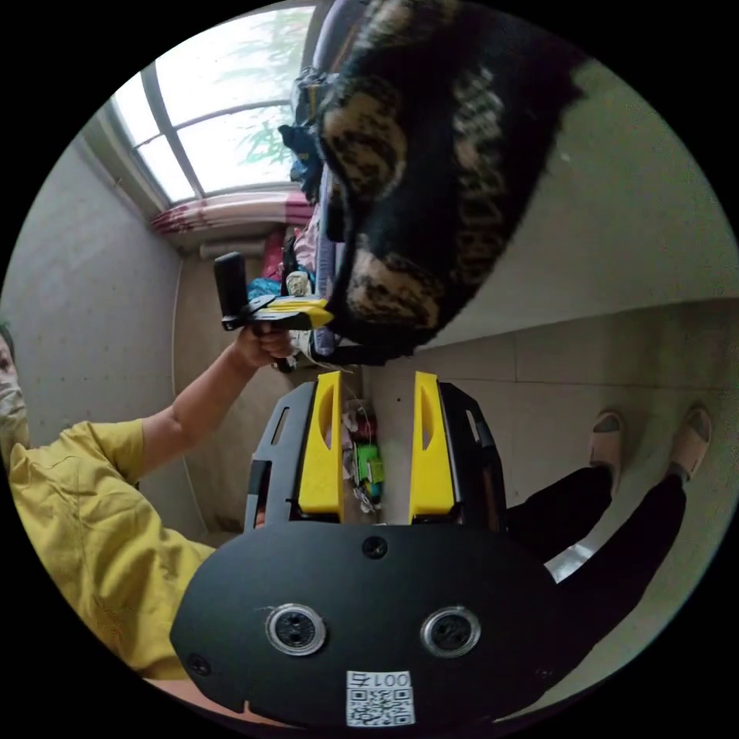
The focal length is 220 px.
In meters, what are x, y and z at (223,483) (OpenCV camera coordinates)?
(-2.327, 1.798, 2.732)

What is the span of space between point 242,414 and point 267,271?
2.027 meters

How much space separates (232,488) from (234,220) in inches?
151.13

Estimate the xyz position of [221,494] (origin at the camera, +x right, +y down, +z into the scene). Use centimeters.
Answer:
(-239.7, 199.5, 271.7)

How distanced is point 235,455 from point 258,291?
2.372 m

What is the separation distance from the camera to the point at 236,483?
277.2cm

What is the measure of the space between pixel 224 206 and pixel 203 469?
3.738 meters

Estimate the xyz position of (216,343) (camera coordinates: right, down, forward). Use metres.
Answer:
(-2.311, -0.405, 2.829)

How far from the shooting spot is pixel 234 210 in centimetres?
192.9

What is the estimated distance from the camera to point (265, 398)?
113.34 inches

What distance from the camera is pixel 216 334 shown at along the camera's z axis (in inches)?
111.40

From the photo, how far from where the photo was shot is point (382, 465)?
263.5 centimetres

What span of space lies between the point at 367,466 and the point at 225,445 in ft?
7.108

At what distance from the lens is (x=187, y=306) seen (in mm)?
2717

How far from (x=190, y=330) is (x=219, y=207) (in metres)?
1.901

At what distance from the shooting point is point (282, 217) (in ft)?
7.116

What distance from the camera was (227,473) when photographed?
9.043ft

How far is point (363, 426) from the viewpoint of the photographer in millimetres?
2793
